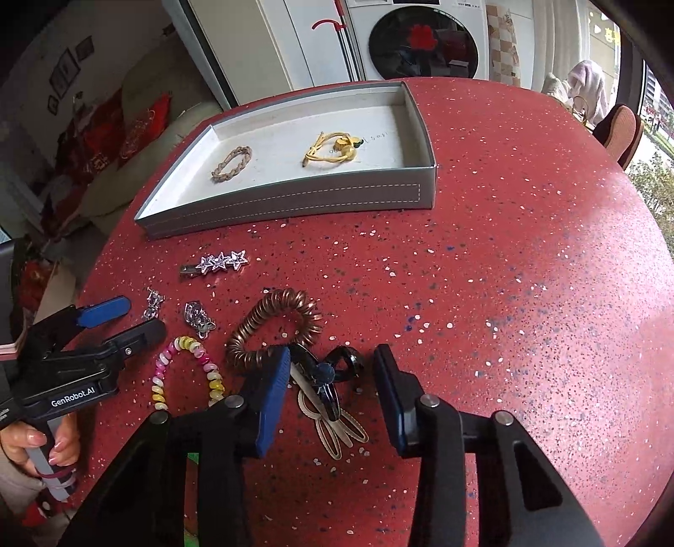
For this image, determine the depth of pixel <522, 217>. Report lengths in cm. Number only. 14.7
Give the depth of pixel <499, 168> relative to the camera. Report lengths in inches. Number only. 6.9
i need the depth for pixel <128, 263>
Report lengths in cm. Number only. 24.6
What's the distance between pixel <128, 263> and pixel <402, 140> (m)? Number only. 0.338
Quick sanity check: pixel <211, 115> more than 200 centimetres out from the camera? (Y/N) N.
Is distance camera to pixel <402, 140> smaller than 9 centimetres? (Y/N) N.
